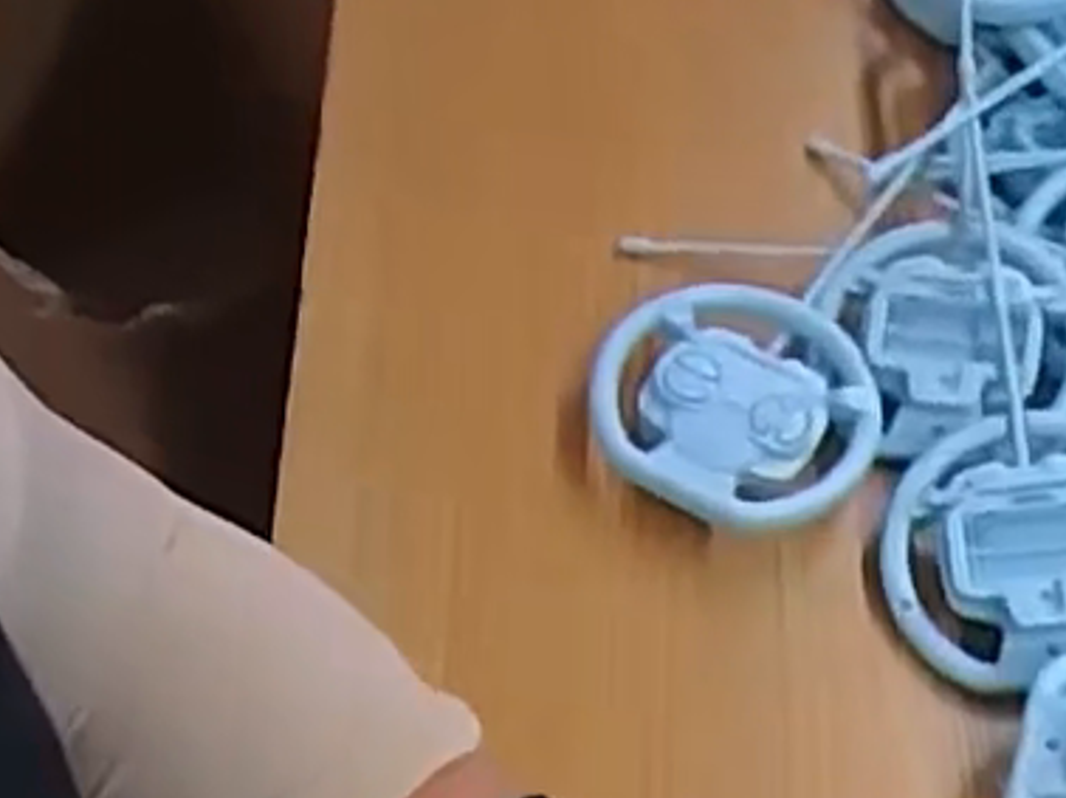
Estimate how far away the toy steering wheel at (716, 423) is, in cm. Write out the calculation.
Opposite edges: (586, 407), (882, 409)
Actual span ≈ 10.9 cm
Span in pixels = √((882 − 586)² + (409 − 407)²) = 296 px
Focal length ≈ 1750 px
Distance = focal length × actual span ÷ span in pixels = 1750 × 10.9 ÷ 296 = 64.4 cm
